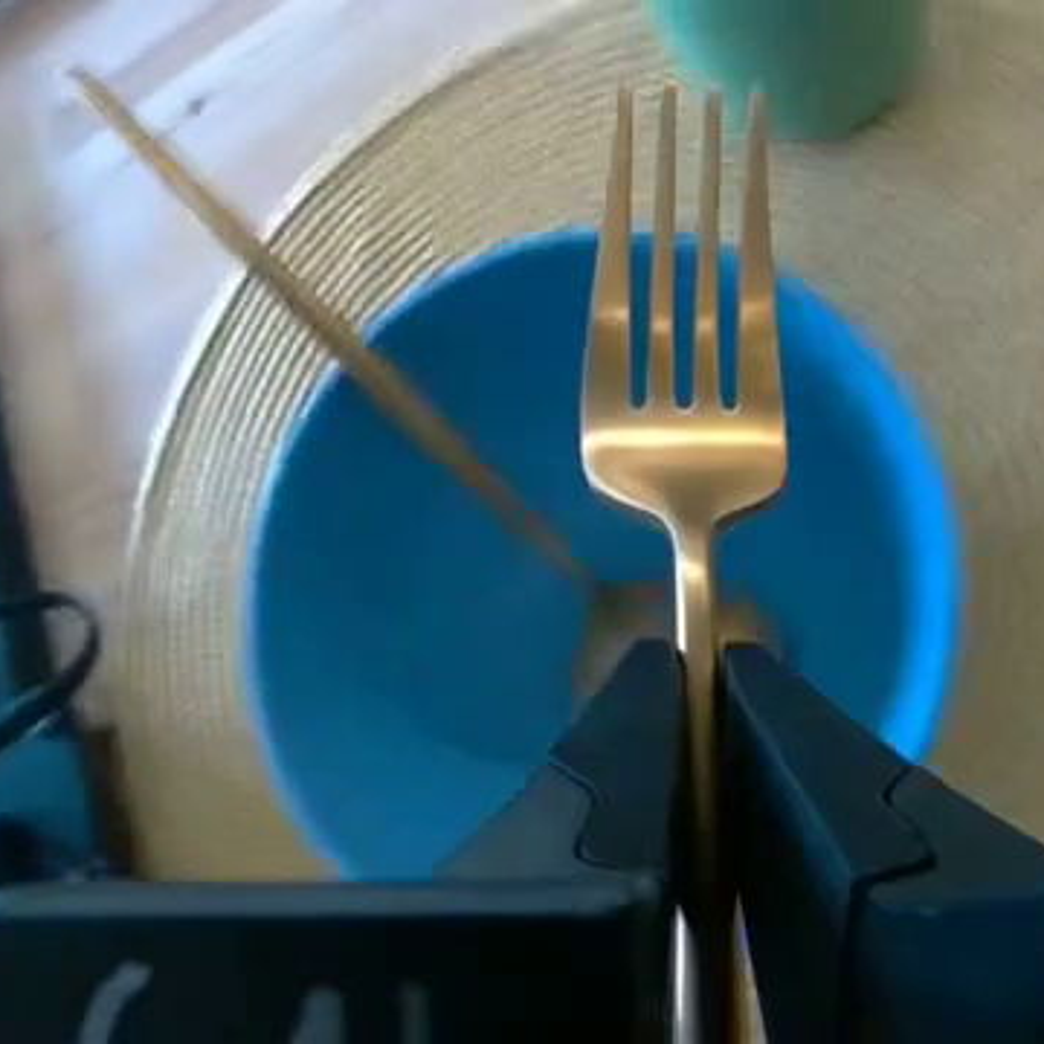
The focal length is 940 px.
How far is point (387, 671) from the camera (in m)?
0.229
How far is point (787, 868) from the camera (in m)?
0.073
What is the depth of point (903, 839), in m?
0.063
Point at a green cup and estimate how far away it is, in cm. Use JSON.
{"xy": [827, 53], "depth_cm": 20.8}
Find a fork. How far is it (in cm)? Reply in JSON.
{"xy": [685, 462], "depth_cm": 11.6}
